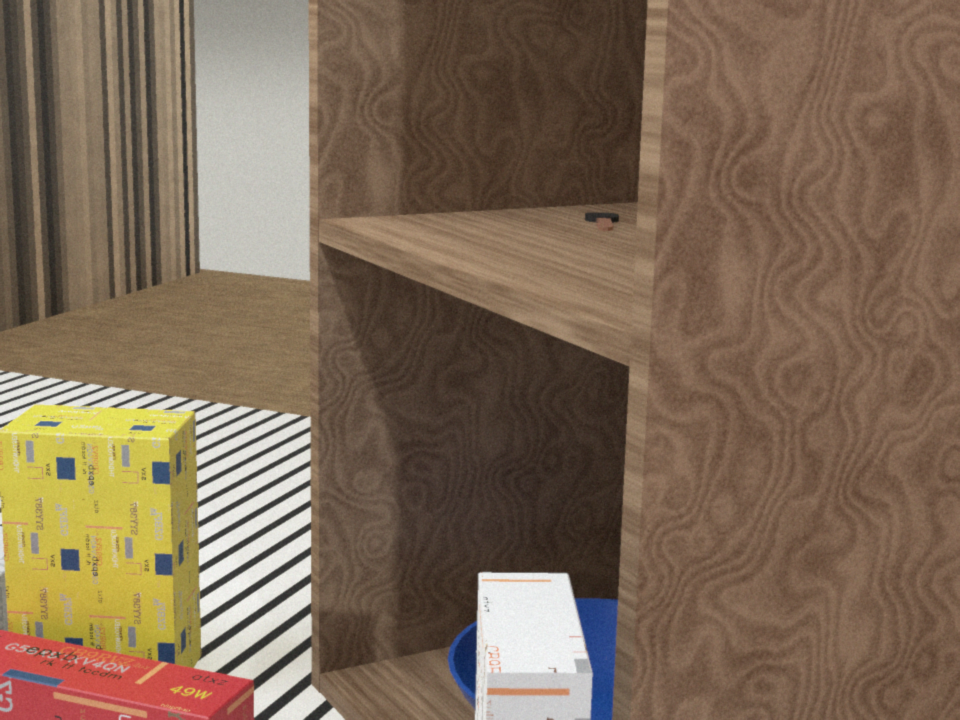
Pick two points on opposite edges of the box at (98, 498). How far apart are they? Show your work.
Physical size: about 14.1 cm
Endpoints: (96, 407), (102, 649)
Size in pixels = sqrt((102 - 96)^2 + (649 - 407)^2) = 242 px
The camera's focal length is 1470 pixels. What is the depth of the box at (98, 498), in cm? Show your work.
Depth = focal length * physical size / size in pixels = 1470 * 14.1 / 242 = 85.6 cm
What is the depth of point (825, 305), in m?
0.570
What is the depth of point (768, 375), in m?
0.564
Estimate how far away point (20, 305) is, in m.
4.776
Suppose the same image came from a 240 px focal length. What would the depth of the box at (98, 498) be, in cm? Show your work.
Depth = focal length * physical size / size in pixels = 240 * 14.1 / 242 = 14.0 cm
